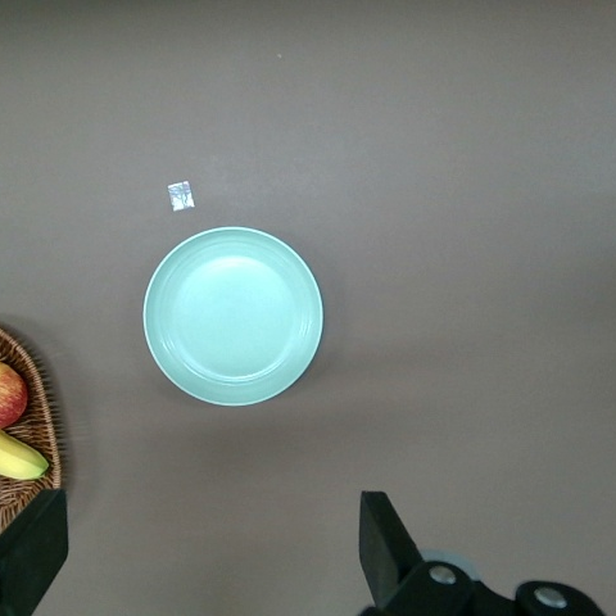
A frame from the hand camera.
- keeping the gripper still, which horizontal direction in the frame should the small pale scrap go to line up with it?
A. left B. right
- B. right
- To reach the pale mint-green plate at (232, 311), which vertical direction in the picture must the small pale scrap travel?
A. down B. up
- A. down
